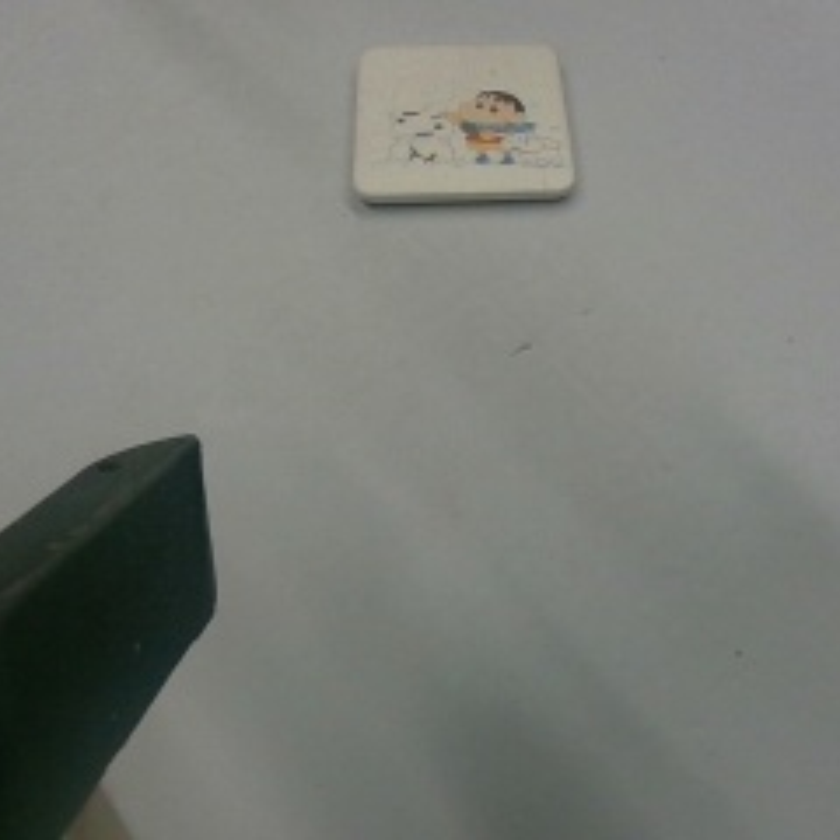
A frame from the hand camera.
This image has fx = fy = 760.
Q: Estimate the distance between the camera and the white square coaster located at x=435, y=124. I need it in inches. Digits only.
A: 8.1
